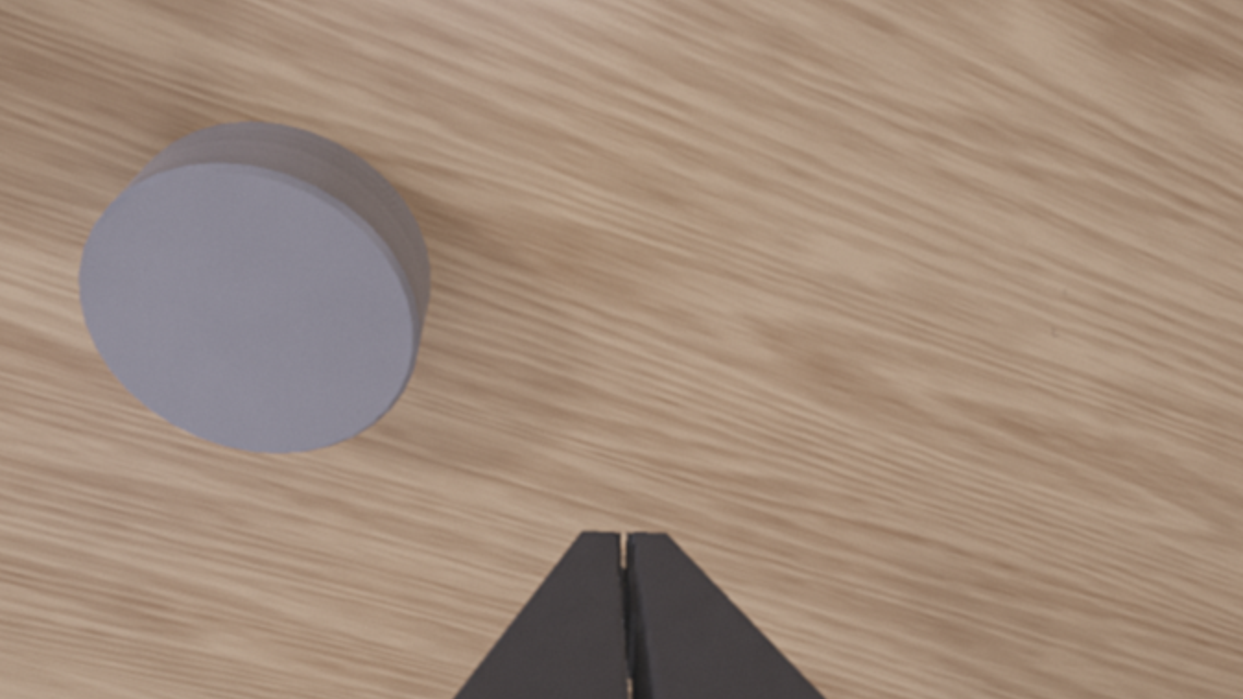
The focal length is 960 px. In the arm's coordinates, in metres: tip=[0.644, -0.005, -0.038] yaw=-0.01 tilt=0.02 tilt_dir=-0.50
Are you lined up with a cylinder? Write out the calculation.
Cylinder: pixel (259, 288)
Spot straight below the gripper: (607, 391)
Gap right in the image ≈ -0.063 m
Gap up in the image ≈ 0.037 m
Image right, in the arm's axes = (cos(yaw), sin(yaw)) = (cos(-0.01), sin(-0.01)) = (1.000, -0.010)
Image up, in the arm's axes = (-sin(yaw), cos(yaw)) = (0.010, 1.000)
Move = gap right · image right + gap up · image up = -0.063 · (1.000, -0.010) + 0.037 · (0.010, 1.000) = (-0.063, 0.038) m
Target = tip + move = (0.644, -0.005) + (-0.063, 0.038) = (0.581, 0.033) m
Distance to move = √((-0.063)² + 0.038²) = 0.074 m
Lined up (within 0.02 m)? 0.074 ≥ 0.02, so no
